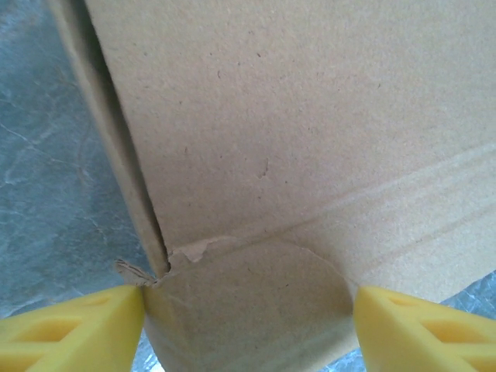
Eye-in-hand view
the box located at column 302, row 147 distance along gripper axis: 2.1 centimeters
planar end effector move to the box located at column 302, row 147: right: 1.6 centimeters / up: 4.2 centimeters
